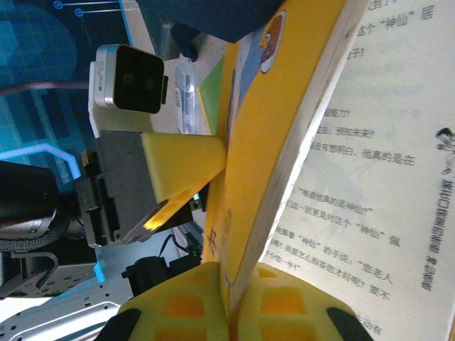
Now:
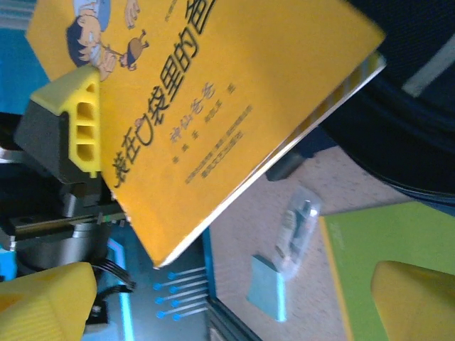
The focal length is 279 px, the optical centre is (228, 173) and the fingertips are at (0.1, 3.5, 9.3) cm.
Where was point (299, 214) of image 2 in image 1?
[182, 90]
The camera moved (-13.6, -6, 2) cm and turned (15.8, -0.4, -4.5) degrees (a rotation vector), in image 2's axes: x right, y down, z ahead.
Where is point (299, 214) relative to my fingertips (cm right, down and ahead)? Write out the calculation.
In image 1: (182, 90)
Lens distortion: small
Corrected for the turn = (182, 90) rotated by (-15.8, 0.4, 4.5) degrees = (189, 166)
Disparity in x = 189 − 299 = -110 px
Pixels from centre = 189 − 228 = -39 px
Depth = (focal length × move right − pixels from centre × move ahead) / disparity = (279 × (-13.6) − (-39) × 2) / (-110) = (-3794.4 − (-78)) / (-110) = -3716.4 / (-110) = 33.8 cm
Right of the camera = (x − centre x) × depth / focal length = (299 − 228) × 33.8 / 279 = 8.6 cm
Down from the camera = (y − centre y) × depth / focal length = (214 − 173) × 33.8 / 279 = 5.0 cm
Offset = (right, down, depth) − fingertips = (8.6, 5.0, 33.8) − (0.1, 3.5, 9.3) = (8.5, 1.5, 24.5) cm
Between the fingers? no
